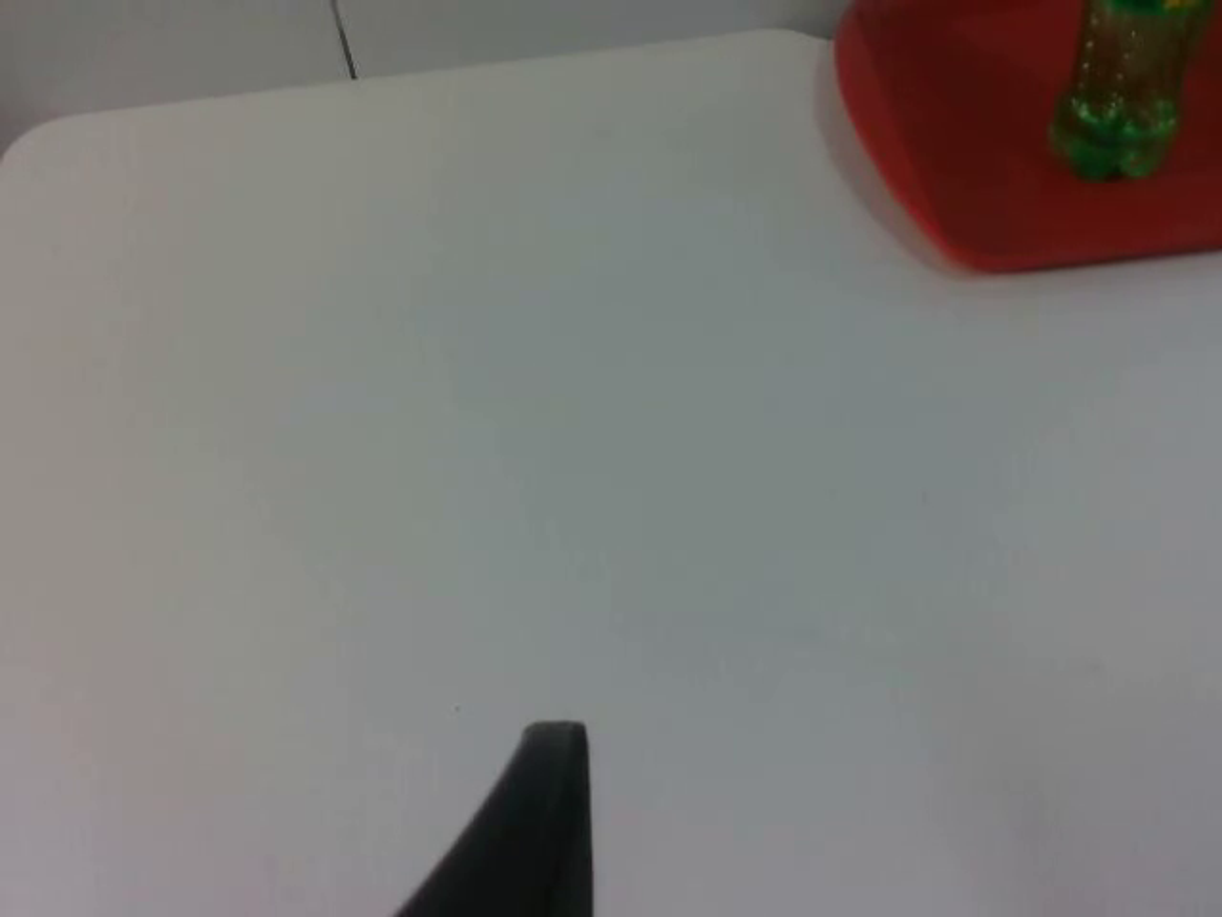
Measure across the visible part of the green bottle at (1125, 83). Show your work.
True size ≈ 5.4 cm
Endpoints: (1076, 70), (1179, 98)
Apparent size = √((1179 − 1076)² + (98 − 70)²) = 107 px
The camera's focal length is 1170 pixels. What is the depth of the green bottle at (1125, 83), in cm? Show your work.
Depth = focal length × true size ÷ apparent size = 1170 × 5.4 ÷ 107 = 59.0 cm
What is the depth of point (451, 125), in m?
0.70
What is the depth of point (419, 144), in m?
0.69
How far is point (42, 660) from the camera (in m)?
0.47
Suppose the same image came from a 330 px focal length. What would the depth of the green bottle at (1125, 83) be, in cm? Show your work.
Depth = focal length × true size ÷ apparent size = 330 × 5.4 ÷ 107 = 16.7 cm
